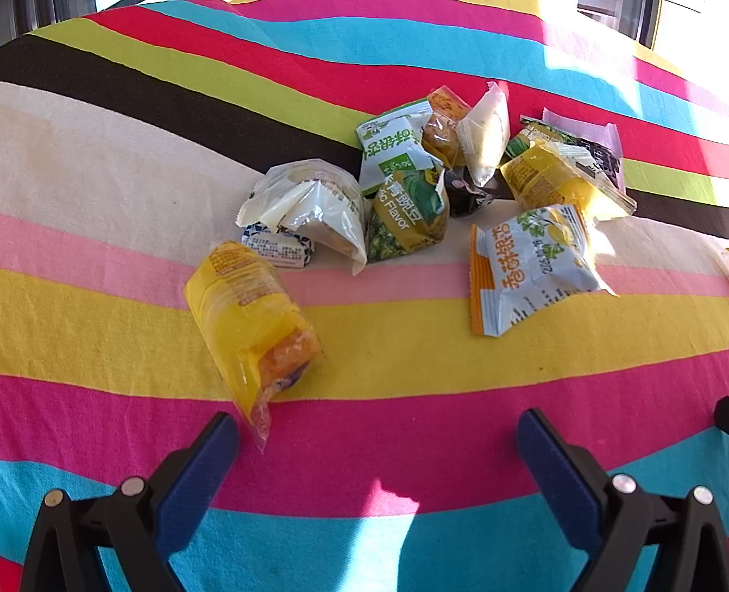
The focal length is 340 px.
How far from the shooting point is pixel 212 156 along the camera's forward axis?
0.153m

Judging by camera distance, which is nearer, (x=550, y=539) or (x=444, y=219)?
(x=550, y=539)

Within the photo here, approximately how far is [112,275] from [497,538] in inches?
7.46

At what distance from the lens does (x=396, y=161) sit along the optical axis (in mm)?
185

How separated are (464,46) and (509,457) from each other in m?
0.334

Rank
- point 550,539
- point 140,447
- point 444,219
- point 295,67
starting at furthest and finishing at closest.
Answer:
point 295,67 → point 444,219 → point 140,447 → point 550,539

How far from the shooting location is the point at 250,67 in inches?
7.33

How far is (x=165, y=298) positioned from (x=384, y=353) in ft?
0.357

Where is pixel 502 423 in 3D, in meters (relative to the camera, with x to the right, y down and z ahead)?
(0.051, 0.046, 0.109)

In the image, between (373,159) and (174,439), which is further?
(373,159)

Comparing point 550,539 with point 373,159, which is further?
point 373,159

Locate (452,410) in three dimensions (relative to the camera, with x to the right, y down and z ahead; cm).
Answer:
(3.2, 4.2, 11.4)

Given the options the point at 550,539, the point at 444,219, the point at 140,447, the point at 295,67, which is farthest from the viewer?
the point at 295,67

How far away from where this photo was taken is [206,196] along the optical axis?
154 mm

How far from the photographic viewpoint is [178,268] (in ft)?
0.489

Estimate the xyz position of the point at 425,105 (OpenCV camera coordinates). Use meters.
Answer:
(0.038, -0.125, 0.190)

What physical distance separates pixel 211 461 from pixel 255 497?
0.074 ft

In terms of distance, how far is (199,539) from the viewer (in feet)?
0.268

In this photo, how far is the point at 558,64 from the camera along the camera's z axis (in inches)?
9.68

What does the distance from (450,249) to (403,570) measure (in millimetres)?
147

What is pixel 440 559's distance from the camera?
3.11 inches

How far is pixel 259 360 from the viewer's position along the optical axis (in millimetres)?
98

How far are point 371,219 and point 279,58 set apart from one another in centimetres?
18.1
